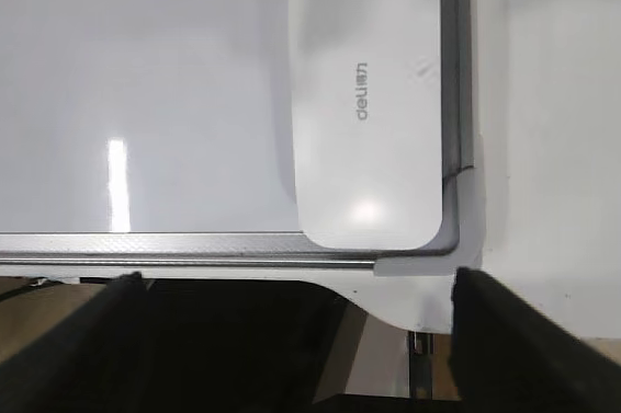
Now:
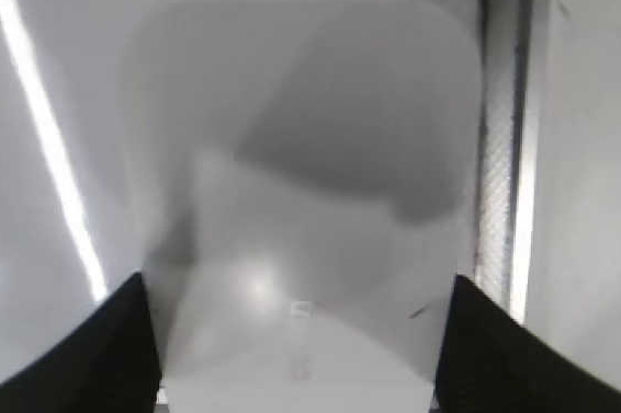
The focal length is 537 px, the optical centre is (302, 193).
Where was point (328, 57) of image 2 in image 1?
out of view
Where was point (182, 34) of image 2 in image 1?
out of view
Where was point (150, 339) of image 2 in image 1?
on the gripper
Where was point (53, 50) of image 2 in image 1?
out of view
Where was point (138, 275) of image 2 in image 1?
on the gripper
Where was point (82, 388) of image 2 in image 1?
on the gripper
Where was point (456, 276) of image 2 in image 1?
on the gripper
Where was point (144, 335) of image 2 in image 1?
on the gripper
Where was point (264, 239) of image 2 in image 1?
out of view
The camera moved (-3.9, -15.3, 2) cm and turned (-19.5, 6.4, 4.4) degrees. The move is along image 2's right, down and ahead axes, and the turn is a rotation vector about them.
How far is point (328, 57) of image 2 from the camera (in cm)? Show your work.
Same point in image 1: out of view, so can't triangulate
Depth by eye: about 8.7 cm
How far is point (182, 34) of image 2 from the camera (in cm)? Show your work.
Same point in image 1: out of view, so can't triangulate
Depth by eye: about 8.6 cm
